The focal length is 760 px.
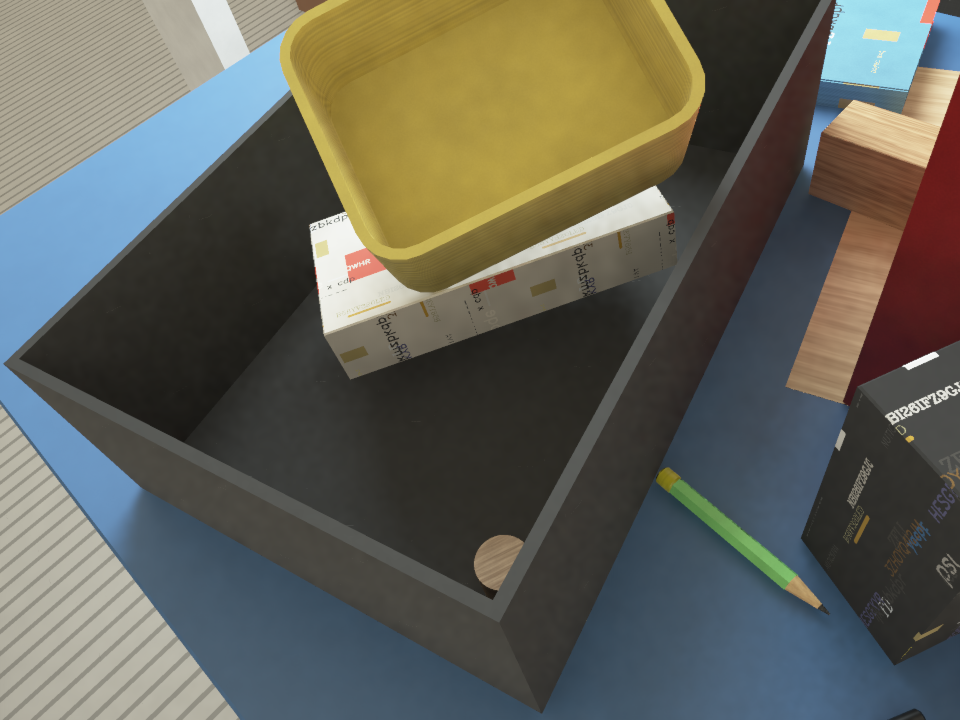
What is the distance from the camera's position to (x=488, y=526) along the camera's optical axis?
383 millimetres

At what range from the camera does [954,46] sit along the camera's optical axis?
549 mm

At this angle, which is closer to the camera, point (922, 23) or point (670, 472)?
point (670, 472)

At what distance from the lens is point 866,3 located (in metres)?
0.56

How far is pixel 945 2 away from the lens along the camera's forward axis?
2.837ft

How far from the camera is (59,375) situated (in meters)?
0.37

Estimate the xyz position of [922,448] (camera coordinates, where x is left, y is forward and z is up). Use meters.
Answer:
(-0.139, 0.240, -0.028)

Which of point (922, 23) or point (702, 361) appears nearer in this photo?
point (702, 361)

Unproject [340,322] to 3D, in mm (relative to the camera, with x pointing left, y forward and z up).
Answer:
(70, 382, 19)

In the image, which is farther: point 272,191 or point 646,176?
point 272,191

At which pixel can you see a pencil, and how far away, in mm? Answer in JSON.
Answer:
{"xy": [737, 537], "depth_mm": 352}

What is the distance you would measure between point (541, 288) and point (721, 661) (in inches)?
7.57

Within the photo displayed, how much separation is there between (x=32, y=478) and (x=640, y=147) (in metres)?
1.73

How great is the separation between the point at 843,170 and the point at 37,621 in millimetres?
1569

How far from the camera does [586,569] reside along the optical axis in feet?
1.04

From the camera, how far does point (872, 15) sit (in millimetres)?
554

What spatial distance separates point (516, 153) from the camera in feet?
1.25

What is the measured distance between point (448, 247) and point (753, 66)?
0.26m
